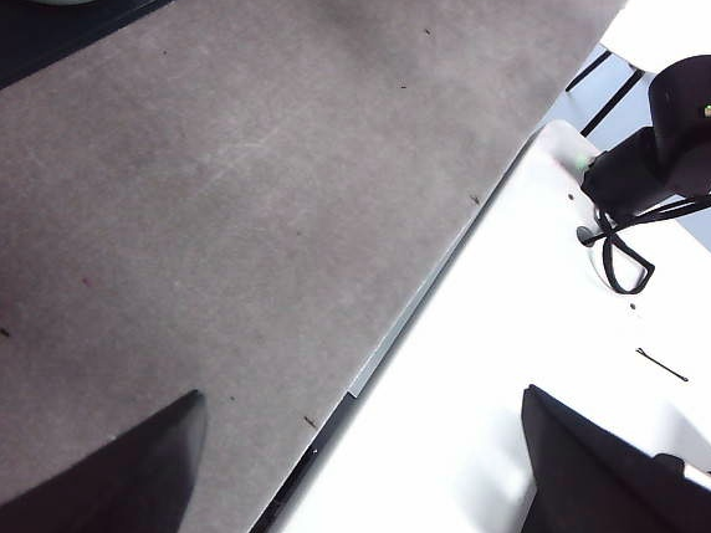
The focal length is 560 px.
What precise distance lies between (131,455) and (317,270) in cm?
26.5

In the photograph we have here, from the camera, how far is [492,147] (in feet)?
1.540

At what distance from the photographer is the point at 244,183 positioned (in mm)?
355

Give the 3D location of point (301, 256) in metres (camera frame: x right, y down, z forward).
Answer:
(-0.034, -0.006, 0.354)

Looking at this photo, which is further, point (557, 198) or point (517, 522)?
point (557, 198)

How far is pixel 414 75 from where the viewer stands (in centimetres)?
46.1

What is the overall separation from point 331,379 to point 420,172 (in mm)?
178

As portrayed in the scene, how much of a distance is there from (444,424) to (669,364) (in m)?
0.231

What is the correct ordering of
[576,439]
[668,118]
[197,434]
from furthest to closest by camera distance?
[668,118] > [197,434] > [576,439]

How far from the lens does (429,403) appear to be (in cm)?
35.6

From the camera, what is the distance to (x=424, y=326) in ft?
1.235

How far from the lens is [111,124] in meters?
0.332

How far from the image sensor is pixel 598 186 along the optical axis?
481 millimetres

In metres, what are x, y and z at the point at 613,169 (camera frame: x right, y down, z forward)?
(0.213, -0.080, 0.464)

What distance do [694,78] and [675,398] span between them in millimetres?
247

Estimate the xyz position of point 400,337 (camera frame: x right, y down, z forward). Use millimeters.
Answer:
(30, 46, 367)

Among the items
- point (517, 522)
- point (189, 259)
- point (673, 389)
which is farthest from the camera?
point (673, 389)

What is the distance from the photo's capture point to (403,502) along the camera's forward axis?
324 mm

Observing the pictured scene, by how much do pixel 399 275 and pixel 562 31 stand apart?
36.7cm

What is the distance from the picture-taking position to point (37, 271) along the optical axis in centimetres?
28.6

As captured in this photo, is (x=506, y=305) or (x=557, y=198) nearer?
(x=506, y=305)

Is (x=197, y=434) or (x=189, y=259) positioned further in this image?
(x=189, y=259)

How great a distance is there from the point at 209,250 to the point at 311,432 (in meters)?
0.119
